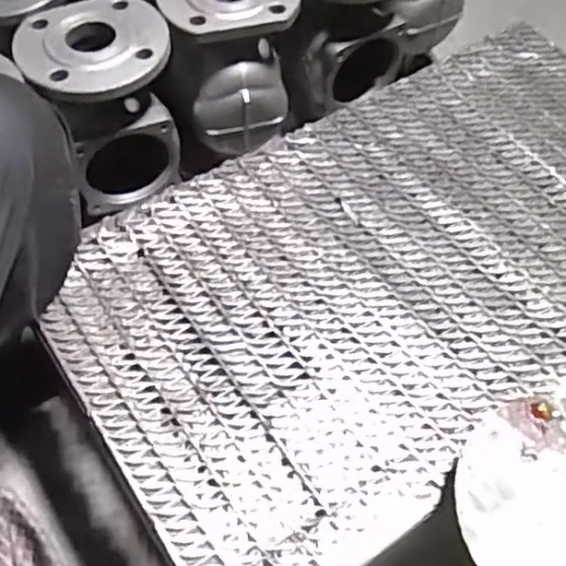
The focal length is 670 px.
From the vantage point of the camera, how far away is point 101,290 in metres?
0.614

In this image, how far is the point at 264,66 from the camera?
76.7cm

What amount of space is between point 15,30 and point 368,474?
56.3 centimetres

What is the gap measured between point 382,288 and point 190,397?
206mm

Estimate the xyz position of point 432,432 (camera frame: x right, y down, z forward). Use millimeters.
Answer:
(122, 123, 553)

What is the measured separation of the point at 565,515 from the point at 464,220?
0.987ft

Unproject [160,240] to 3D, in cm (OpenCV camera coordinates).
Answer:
(-11.9, -4.2, 64.0)

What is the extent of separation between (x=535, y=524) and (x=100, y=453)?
0.442 meters

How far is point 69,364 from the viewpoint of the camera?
56.7 centimetres

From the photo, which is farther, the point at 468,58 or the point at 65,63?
the point at 468,58

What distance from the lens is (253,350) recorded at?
586mm

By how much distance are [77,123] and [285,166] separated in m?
0.221

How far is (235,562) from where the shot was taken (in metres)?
0.486

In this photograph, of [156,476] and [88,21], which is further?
[88,21]

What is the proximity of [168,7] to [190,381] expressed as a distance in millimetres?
409

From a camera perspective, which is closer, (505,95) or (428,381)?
(428,381)

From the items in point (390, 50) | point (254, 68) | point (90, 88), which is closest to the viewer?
point (90, 88)

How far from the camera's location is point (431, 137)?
28.85 inches

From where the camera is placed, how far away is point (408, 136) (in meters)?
0.735

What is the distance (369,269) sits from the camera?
2.109ft

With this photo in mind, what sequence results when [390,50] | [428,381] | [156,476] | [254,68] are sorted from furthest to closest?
[390,50], [254,68], [428,381], [156,476]

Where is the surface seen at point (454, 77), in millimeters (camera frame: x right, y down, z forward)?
(197, -236, 775)

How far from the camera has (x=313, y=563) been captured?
48.8 centimetres
